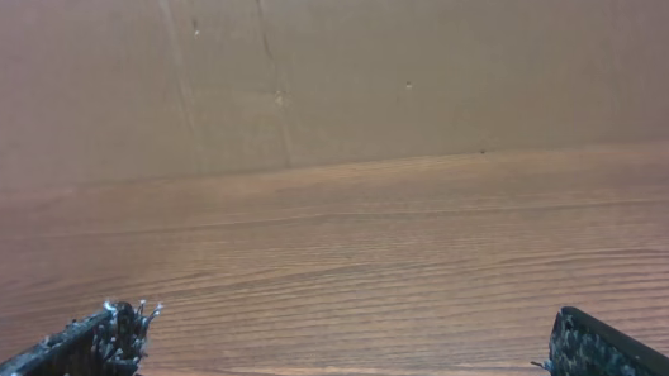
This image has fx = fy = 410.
[request] How far into the scene is the spot at pixel column 90, row 91, counting from the camera?
(A) 0.247 m
(B) 0.399 m
(C) 1.045 m
(D) 0.646 m
[reply] D
[request] I'd like the distance from the camera to the spot at pixel column 20, row 131.
(A) 0.692 m
(B) 1.463 m
[reply] A
[request] is the spot at pixel column 58, row 181 further away than 0.34 m from cam
(A) No
(B) Yes
[reply] B
[request] Compared with the spot at pixel column 1, row 12, is the spot at pixel column 52, row 295 closer to the camera?
(A) No
(B) Yes
[reply] B
[request] Depth reading at the spot at pixel column 250, row 106?
(A) 1.062 m
(B) 0.625 m
[reply] B
[request] Distance of the spot at pixel column 52, row 295 relative to the spot at pixel column 250, row 106?
(A) 0.341 m
(B) 0.036 m
(C) 0.076 m
(D) 0.161 m
[reply] A
[request] In this picture, how far from the camera is the spot at pixel column 156, row 305?
(A) 0.814 m
(B) 0.575 m
(C) 0.287 m
(D) 0.406 m
[reply] D
